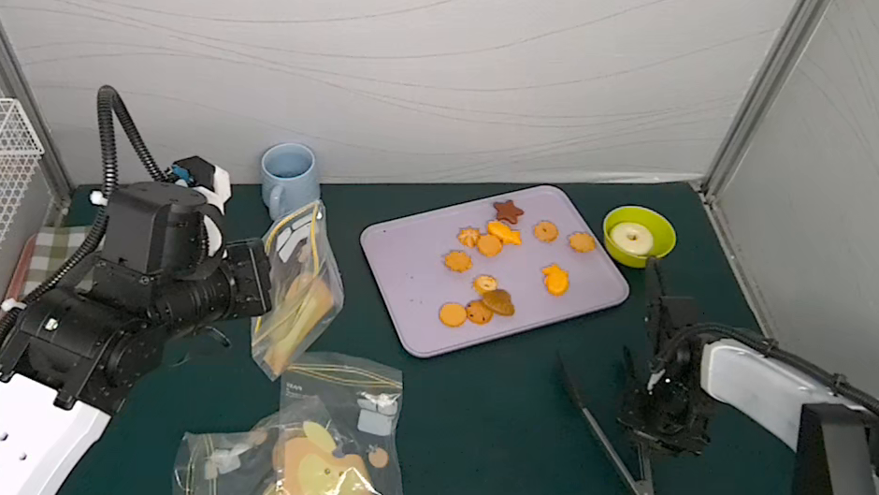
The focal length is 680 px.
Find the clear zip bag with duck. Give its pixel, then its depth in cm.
(297, 466), 86.1 cm
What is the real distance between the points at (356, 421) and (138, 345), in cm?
52.0
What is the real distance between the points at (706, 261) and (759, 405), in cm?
63.6
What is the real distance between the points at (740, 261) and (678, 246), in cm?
20.0
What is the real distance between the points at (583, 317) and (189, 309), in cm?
67.5
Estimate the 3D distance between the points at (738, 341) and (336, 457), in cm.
49.5
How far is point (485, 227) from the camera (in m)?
1.171
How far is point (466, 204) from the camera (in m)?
1.161
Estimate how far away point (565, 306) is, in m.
1.070
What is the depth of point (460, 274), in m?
1.113
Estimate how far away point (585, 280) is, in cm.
110.7
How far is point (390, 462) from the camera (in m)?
0.906
